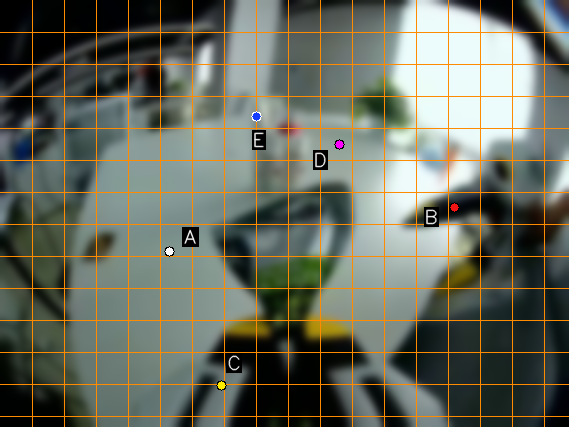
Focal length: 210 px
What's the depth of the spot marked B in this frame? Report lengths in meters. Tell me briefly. I'd estimate 0.180 meters.
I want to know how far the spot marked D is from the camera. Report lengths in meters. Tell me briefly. 0.775 meters, roughly.
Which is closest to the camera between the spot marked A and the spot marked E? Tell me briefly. The nearer one is the spot marked A.
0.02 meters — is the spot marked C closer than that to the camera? Nope.
